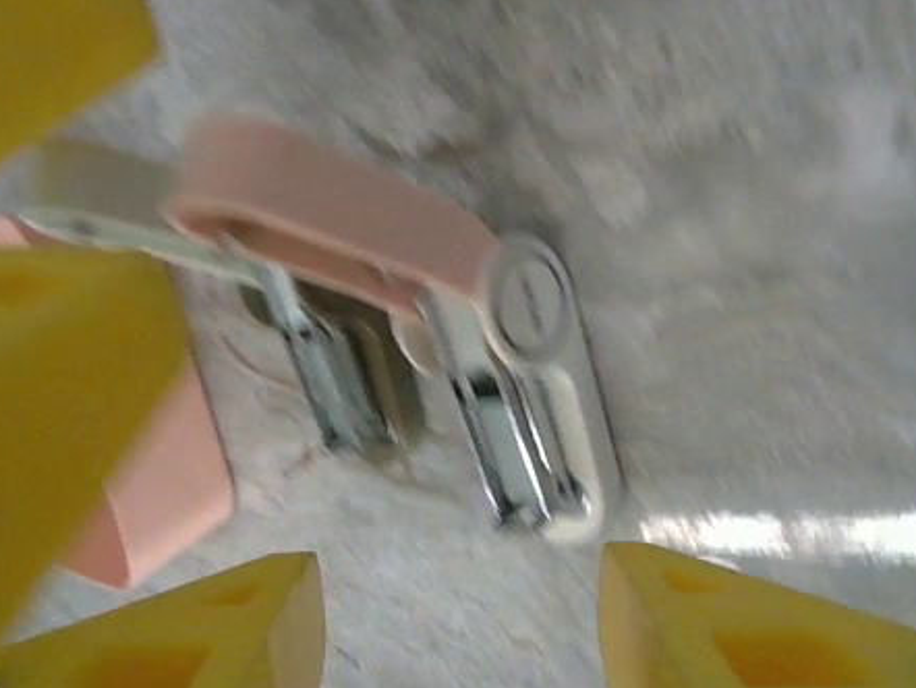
My fingers reach the stapler located at x=322, y=216 once I move 0.8 inches left, 1.1 inches up and 1.9 inches forward.
